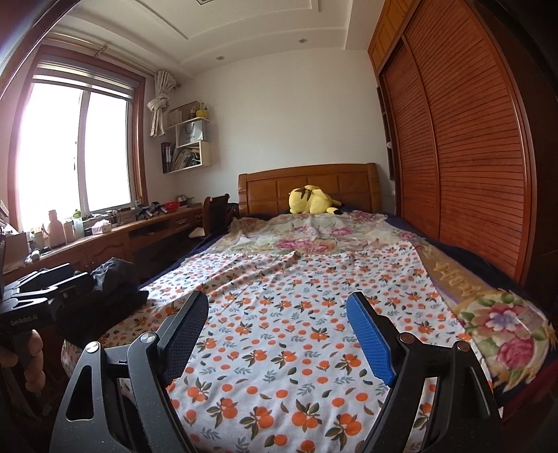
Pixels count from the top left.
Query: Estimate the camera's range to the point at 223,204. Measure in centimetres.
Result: 182.4 cm
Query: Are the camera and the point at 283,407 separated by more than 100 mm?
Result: yes
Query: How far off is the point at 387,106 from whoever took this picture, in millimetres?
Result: 1416 mm
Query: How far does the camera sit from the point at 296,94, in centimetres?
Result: 190.1 cm
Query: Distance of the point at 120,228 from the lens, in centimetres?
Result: 117.7 cm
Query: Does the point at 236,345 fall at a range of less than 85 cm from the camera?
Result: yes
